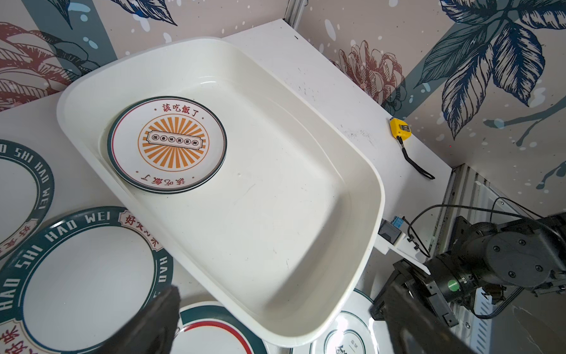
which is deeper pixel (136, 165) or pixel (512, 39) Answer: pixel (512, 39)
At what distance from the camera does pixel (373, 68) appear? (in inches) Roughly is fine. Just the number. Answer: 27
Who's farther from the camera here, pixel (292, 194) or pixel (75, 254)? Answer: pixel (292, 194)
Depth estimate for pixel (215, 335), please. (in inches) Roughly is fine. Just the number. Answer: 11
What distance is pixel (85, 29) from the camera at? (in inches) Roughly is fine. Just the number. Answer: 14
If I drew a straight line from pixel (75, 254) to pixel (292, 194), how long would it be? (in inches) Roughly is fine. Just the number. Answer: 13
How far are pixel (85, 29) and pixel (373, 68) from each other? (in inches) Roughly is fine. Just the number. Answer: 28
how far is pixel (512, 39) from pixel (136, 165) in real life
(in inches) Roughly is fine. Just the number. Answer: 31
